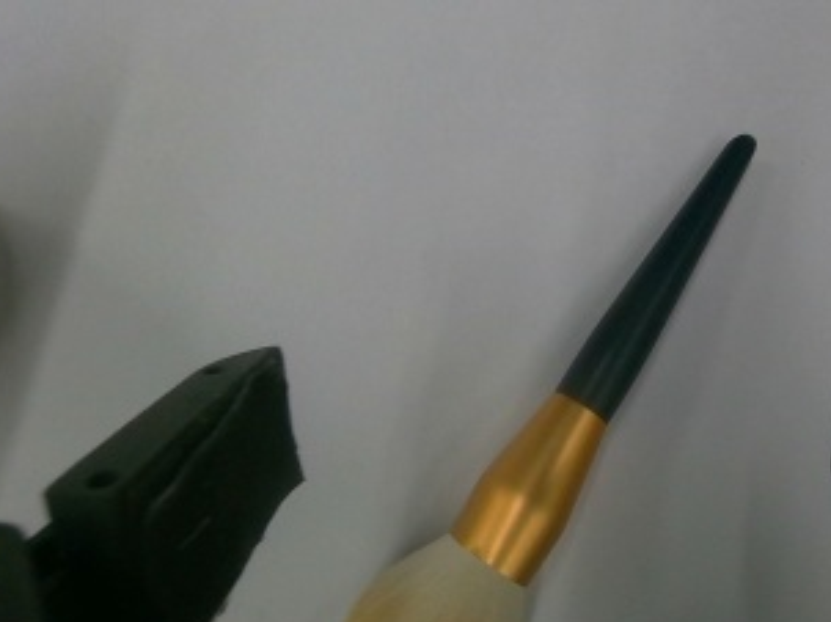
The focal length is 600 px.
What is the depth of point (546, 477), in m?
0.147
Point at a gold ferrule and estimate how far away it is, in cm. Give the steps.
Location: (518, 510)
Edge pixels: (485, 559), (586, 408)
Span in the image = sqrt((586 - 485)^2 + (559 - 408)^2) = 182 px
Physical span: about 4.4 cm
Depth = focal length * physical span / span in the image = 600 * 4.4 / 182 = 14.5 cm
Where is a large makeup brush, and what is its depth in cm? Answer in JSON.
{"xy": [441, 606], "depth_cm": 13.2}
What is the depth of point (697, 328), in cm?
17.8
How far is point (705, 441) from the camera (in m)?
0.173
